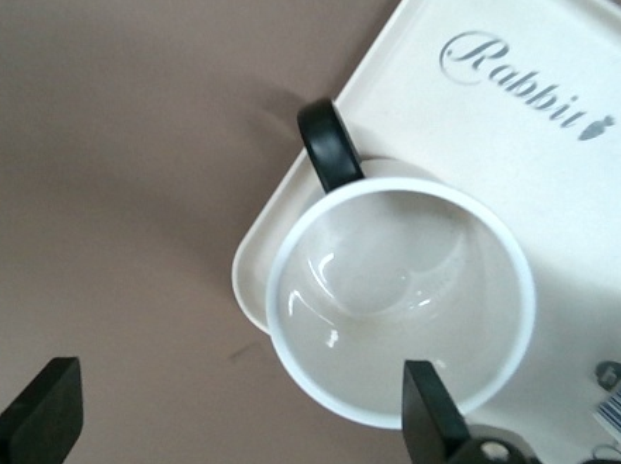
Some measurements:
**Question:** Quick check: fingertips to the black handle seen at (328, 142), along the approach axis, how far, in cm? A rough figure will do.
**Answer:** The black handle seen at (328, 142): 5 centimeters.

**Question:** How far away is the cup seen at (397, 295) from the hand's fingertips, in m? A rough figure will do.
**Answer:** 0.14 meters away.

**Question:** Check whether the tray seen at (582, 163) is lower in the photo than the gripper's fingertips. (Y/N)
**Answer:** N.

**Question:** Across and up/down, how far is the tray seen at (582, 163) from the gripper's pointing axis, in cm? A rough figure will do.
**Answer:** In the gripper frame, pointing the fingers straight at the tray seen at (582, 163) calls for a shift of 16 centimeters to the right and 6 centimeters up.

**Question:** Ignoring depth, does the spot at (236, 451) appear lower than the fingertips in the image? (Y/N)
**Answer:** Y.

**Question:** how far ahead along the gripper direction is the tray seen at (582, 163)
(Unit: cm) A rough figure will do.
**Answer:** Still 10 centimeters.

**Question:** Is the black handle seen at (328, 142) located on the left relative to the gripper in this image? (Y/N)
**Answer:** N.

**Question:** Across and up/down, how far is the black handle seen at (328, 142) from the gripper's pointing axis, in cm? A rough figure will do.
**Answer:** You'd move 3 centimeters to the right and 7 centimeters up.

